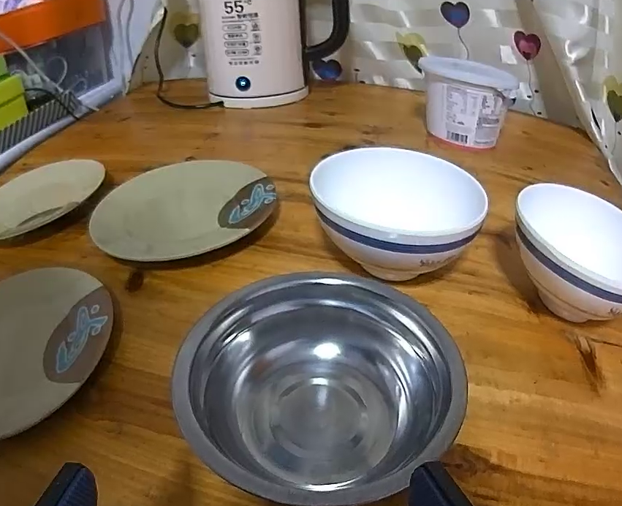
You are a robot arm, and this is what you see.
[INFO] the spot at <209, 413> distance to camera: 0.18 metres
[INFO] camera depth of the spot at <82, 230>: 0.36 metres
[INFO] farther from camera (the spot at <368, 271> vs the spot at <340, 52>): The spot at <340, 52>
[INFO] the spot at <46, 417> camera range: 0.20 metres
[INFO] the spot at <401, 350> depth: 0.22 metres
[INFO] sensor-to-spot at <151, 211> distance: 0.35 metres
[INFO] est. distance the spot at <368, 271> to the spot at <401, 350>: 0.09 metres
